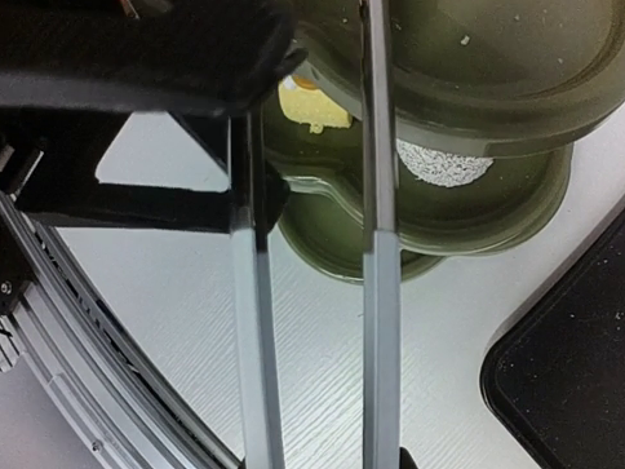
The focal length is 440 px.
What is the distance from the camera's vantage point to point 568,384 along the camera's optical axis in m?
0.304

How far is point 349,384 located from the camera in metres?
0.344

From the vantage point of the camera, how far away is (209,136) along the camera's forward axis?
11.5 centimetres

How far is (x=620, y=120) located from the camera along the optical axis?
12.59 inches

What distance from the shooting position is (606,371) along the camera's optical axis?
0.297 meters

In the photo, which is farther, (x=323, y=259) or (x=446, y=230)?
(x=323, y=259)

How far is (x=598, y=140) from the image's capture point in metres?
0.323

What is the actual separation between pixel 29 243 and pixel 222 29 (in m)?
0.484

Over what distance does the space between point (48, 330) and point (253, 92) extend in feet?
1.506

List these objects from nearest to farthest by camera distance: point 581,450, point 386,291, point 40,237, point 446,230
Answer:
1. point 386,291
2. point 446,230
3. point 581,450
4. point 40,237

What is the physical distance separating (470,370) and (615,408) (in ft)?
0.450

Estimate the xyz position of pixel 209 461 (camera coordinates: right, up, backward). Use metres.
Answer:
(-0.096, -0.207, -0.363)

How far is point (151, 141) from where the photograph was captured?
413 millimetres

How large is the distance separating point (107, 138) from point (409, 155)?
142mm

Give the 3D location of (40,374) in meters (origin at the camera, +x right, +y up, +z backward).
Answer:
(-0.291, -0.146, -0.397)

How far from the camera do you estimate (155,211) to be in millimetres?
110

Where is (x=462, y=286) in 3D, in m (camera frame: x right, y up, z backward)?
(0.118, -0.041, -0.335)

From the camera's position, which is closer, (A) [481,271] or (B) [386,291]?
(B) [386,291]

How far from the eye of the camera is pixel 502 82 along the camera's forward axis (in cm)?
10.9

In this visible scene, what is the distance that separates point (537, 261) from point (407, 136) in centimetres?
27.0

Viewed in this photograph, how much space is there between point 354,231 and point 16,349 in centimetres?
39.3

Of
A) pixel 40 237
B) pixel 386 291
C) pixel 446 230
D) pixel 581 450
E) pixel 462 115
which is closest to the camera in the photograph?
pixel 386 291

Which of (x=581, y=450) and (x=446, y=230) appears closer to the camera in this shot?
(x=446, y=230)
